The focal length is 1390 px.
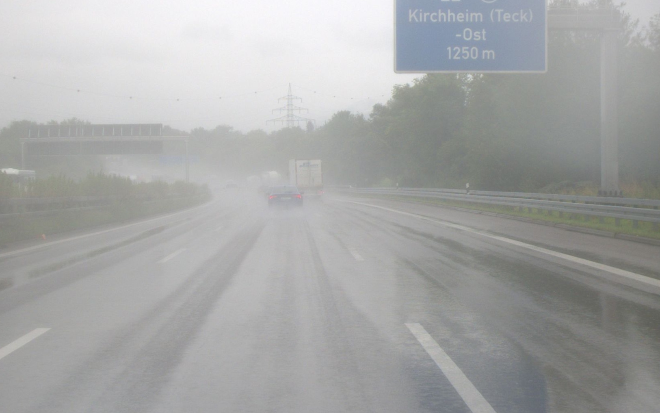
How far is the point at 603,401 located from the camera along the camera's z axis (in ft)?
163

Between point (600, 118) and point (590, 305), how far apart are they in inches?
259

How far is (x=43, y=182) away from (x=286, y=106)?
1012 cm

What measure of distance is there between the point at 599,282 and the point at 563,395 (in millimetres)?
4235

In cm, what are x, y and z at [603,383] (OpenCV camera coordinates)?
(974, 623, 4967)

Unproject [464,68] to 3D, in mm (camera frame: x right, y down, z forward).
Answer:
(4786, -4868, 49687)

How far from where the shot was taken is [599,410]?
49.6 m

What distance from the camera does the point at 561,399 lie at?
164 ft

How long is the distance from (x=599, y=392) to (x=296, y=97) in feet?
49.3

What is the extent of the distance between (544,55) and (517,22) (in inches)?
58.5

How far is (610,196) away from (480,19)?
7.75 metres

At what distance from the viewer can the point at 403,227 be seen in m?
50.1

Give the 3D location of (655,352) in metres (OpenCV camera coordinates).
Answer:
(11.37, 5.08, 48.85)

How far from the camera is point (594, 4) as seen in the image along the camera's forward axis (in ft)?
162

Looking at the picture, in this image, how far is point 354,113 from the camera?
50.0 meters

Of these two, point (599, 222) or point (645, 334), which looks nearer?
point (599, 222)

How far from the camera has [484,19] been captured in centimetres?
4962

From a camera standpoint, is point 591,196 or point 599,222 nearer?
point 599,222

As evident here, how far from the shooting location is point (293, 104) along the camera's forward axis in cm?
4986

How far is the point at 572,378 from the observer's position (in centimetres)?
4988
